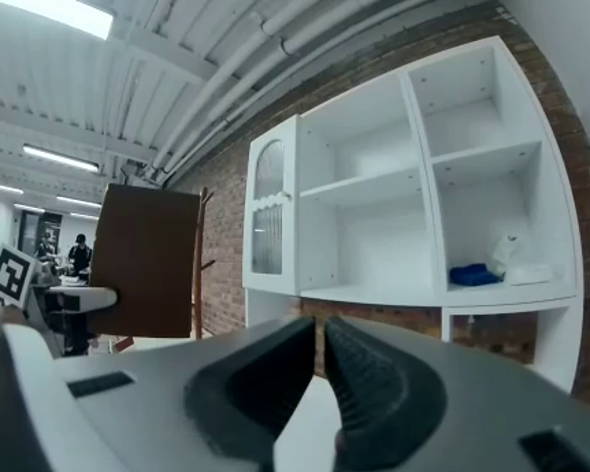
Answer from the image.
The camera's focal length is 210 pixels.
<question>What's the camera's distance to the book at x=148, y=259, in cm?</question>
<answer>28.1 cm</answer>
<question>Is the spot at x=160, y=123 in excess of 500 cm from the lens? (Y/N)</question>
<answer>N</answer>
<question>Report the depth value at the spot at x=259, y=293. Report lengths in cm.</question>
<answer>87.8 cm</answer>
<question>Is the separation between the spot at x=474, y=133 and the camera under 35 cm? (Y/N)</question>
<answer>N</answer>
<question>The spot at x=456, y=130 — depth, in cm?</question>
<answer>52.6 cm</answer>
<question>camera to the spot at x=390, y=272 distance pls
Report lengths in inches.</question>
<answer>26.5 in</answer>
